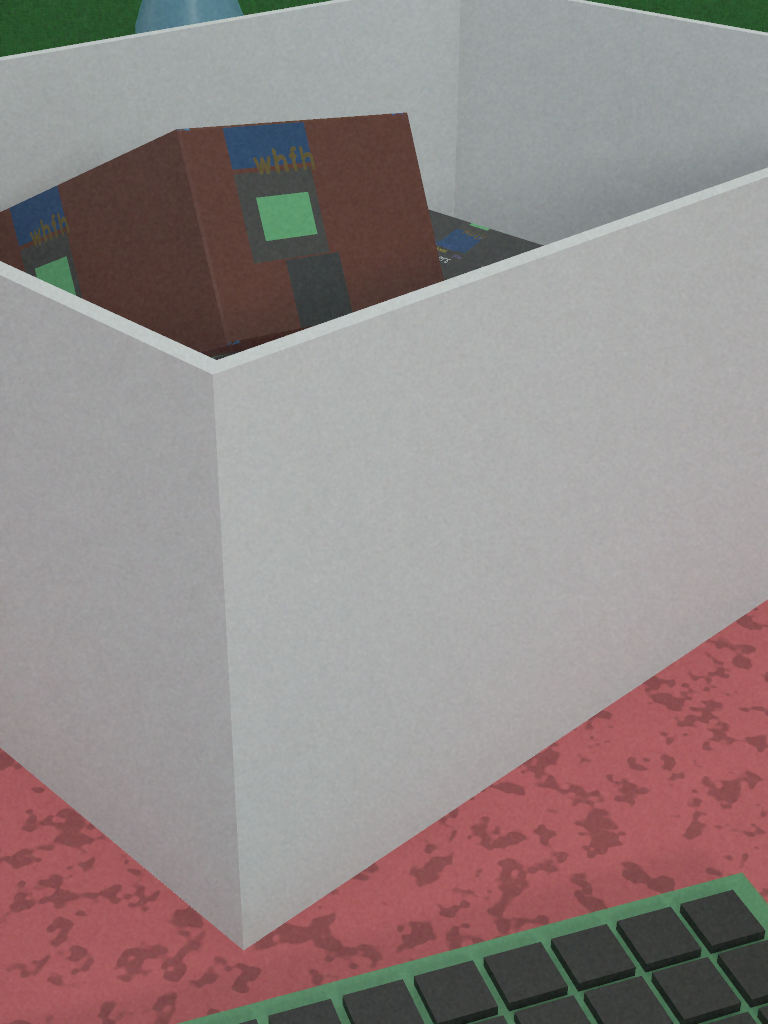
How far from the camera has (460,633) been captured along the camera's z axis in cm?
42.4

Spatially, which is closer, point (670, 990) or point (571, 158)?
point (670, 990)

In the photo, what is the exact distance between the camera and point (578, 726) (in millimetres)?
492

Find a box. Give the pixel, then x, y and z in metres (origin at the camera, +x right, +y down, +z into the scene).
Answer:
(237, 229), at (-0.045, -0.086, 0.455)

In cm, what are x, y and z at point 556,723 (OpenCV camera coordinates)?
(5.6, 6.8, 48.1)

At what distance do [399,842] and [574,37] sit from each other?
1.406 ft

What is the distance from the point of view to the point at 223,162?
1.486 ft

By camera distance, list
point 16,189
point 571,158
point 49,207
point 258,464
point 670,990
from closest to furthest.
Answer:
point 258,464, point 670,990, point 49,207, point 16,189, point 571,158

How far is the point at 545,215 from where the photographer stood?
75.9 centimetres

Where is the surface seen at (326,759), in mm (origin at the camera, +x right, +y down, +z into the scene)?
(-15, 66, 400)

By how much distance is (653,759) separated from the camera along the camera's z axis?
0.48 meters

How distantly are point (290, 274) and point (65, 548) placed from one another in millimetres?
122

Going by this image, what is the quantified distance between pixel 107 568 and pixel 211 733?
51 mm

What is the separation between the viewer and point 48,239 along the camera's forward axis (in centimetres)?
50.6

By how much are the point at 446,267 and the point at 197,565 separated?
30.3 centimetres

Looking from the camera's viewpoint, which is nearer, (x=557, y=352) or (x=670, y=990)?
(x=670, y=990)

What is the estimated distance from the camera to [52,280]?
1.674 ft

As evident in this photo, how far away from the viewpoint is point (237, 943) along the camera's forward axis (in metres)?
0.41
